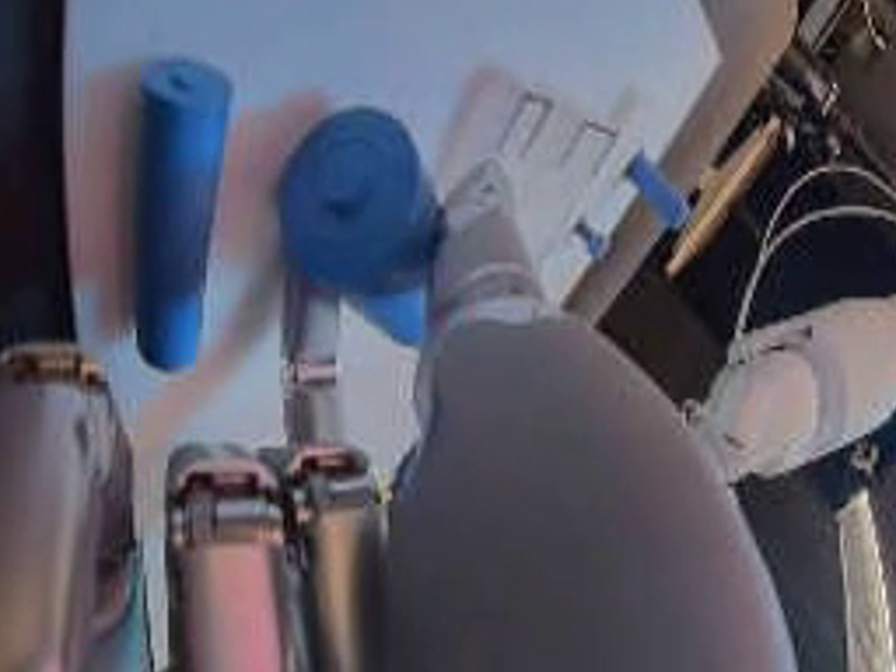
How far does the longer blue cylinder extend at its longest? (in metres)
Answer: 0.050 m
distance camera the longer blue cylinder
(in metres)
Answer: 0.072 m
